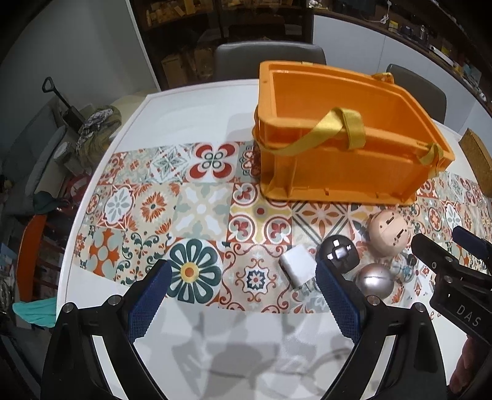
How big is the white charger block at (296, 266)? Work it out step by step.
Actual size ≈ 3.7 cm
Edges: (286, 273), (312, 257)
Apparent size = √((312 - 286)² + (273 - 257)²) = 31 px
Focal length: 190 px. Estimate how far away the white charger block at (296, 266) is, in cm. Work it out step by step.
Distance = focal length × actual size / apparent size = 190 × 3.7 / 31 = 22.7 cm
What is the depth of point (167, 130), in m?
0.400
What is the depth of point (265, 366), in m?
0.179
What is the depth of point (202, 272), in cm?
24.4
